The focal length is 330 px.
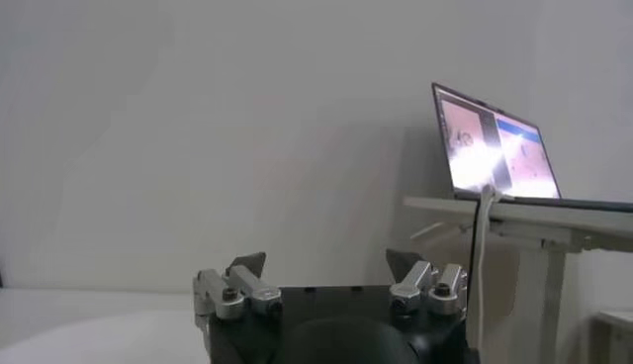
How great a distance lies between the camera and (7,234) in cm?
46.9

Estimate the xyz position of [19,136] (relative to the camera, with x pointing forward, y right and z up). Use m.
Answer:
(0.475, -0.441, 0.075)

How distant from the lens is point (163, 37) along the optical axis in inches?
21.38

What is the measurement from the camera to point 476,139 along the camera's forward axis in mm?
683

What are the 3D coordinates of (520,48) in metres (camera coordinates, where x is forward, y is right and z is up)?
(0.866, 0.542, 0.373)

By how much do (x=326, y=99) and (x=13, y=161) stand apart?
520 millimetres

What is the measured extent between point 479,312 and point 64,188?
636 mm

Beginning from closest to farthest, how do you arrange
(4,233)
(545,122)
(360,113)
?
1. (4,233)
2. (360,113)
3. (545,122)

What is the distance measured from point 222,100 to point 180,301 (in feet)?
1.13

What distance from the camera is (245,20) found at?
23.42 inches

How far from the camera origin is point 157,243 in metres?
0.54

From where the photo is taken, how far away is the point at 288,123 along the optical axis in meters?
0.63

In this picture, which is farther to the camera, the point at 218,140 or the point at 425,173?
the point at 425,173

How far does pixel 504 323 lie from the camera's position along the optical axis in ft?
2.38

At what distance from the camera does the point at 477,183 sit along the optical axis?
2.081 ft

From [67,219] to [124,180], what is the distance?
9.7cm

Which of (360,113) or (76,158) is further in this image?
(360,113)

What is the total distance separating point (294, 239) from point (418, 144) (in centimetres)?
35.9

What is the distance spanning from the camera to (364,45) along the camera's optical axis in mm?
690

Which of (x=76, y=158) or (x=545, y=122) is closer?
(x=76, y=158)

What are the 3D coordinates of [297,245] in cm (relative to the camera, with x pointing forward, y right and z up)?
(63.6, -4.2, -11.2)

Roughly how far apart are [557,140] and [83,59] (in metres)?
1.14

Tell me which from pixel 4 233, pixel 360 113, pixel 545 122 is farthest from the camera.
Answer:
pixel 545 122
